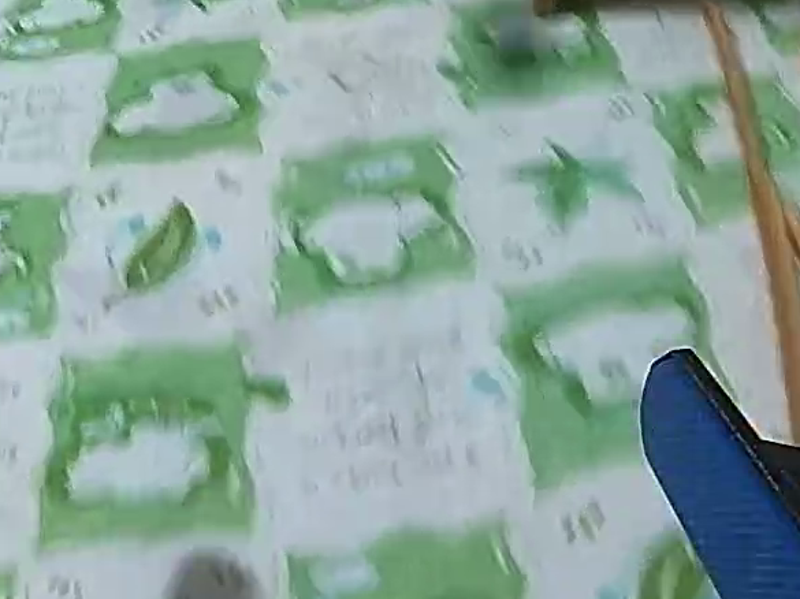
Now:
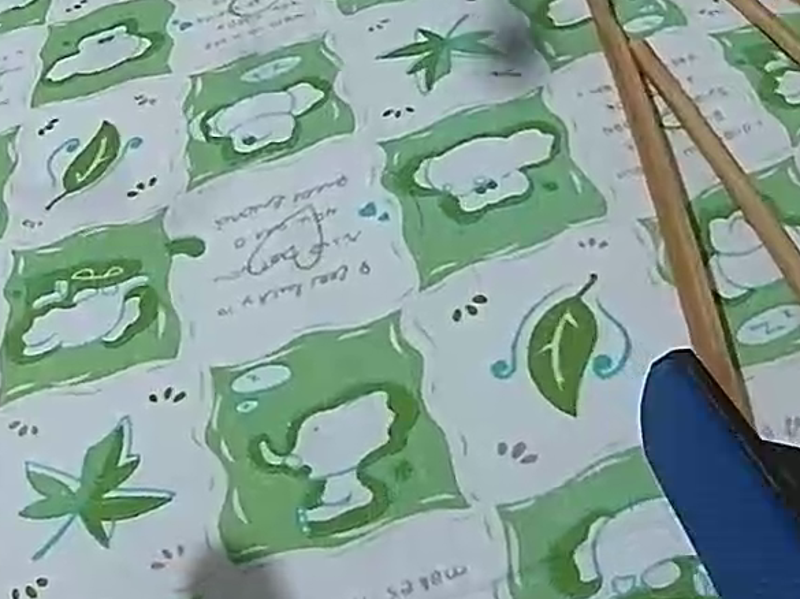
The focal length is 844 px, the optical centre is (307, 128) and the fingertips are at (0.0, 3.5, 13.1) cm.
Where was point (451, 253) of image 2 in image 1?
[571, 453]
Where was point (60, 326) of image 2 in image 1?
[113, 467]
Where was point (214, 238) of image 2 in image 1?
[300, 386]
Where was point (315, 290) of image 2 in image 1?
[413, 474]
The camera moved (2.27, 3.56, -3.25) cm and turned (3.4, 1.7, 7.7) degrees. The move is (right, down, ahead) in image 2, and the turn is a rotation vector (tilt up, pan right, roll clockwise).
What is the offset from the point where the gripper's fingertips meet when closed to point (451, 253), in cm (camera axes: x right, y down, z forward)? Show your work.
In image 1: (571, 453)
Lens distortion: too large to triangulate
Depth ≈ 17.4 cm
Right of the camera = (x − centre x) × depth ÷ focal length = (451 − 307) × 17.4 ÷ 844 = 3.0 cm
Down from the camera = (y − centre y) × depth ÷ focal length = (253 − 128) × 17.4 ÷ 844 = 2.6 cm
From the fingertips = (right, down, depth) − fingertips = (3.0, 2.6, 17.4) − (0.0, 3.5, 13.1) = (3.0, -0.9, 4.3) cm
If I closed now, would that point be between the fingertips? no
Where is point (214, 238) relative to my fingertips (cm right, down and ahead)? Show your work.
In image 1: (300, 386)
Lens distortion: small
With the camera's turn undone = (300, 386) rotated by (-3.4, -1.7, -7.7) degrees = (313, 442)
Disparity in y = 442 − 238 = 204 px
Pixels from centre = 442 − 128 = 314 px
Depth = (focal length × move down − pixels from centre × move ahead) ÷ disparity = (844 × 3.56 − 314 × (-3.25)) ÷ 204 = (3004.64 − (-1020.5)) ÷ 204 = 4025.14 ÷ 204 = 19.7 cm
Right of the camera = (x − centre x) × depth ÷ focal length = (214 − 307) × 19.7 ÷ 844 = -2.2 cm
Down from the camera = (y − centre y) × depth ÷ focal length = (238 − 128) × 19.7 ÷ 844 = 2.6 cm
From the fingertips = (right, down, depth) − fingertips = (-2.2, 2.6, 19.7) − (0.0, 3.5, 13.1) = (-2.2, -0.9, 6.6) cm
If I closed now, would that point be between the fingertips? no
